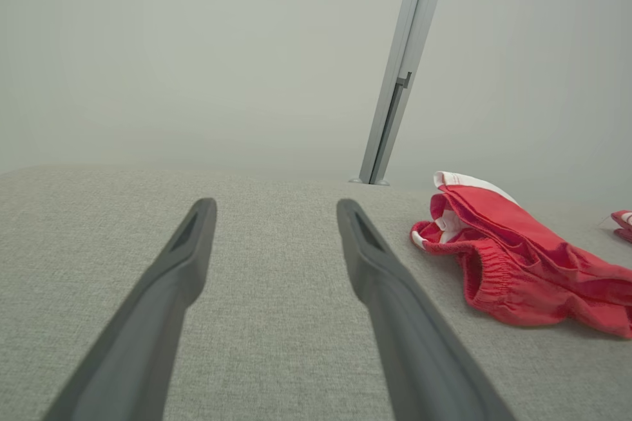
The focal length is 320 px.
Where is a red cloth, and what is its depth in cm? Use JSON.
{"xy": [536, 281], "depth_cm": 22.5}
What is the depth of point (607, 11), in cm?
61.3
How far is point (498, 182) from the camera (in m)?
0.796
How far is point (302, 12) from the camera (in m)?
0.627
